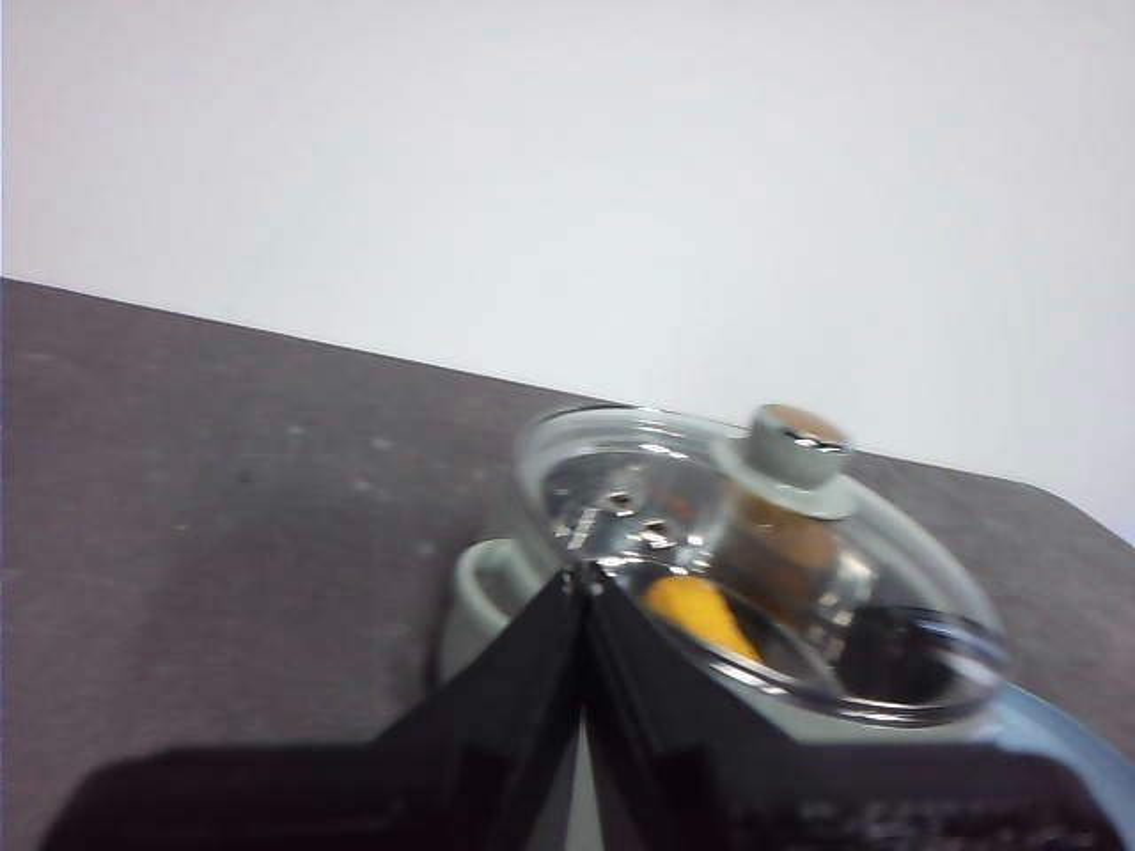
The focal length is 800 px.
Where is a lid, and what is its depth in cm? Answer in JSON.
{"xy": [841, 621], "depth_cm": 44.7}
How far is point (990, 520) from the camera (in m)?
0.932
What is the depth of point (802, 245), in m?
0.885
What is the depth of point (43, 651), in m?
0.357
